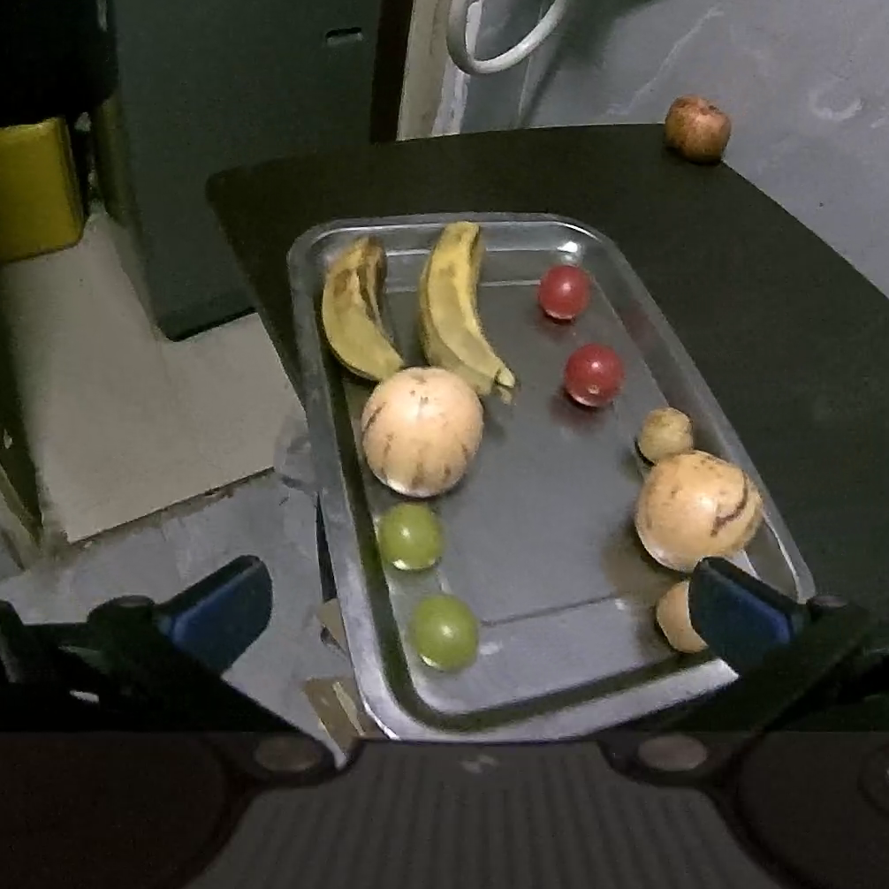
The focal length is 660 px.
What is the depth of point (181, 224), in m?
1.095
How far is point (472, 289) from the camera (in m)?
0.331
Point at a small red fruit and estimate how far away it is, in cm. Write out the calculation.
Location: (594, 376)
Edge pixels: (594, 344), (594, 406)
Apparent size = 406 − 344 = 62 px
Real size ≈ 3.1 cm
Depth = focal length × real size / apparent size = 660 × 3.1 / 62 = 33.0 cm
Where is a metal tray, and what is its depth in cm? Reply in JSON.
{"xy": [544, 555], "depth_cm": 27.5}
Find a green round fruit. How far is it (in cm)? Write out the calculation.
Location: (441, 623)
Edge pixels: (410, 633), (478, 633)
Apparent size = 478 − 410 = 68 px
Real size ≈ 2.4 cm
Depth = focal length × real size / apparent size = 660 × 2.4 / 68 = 23.3 cm
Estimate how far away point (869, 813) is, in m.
0.042
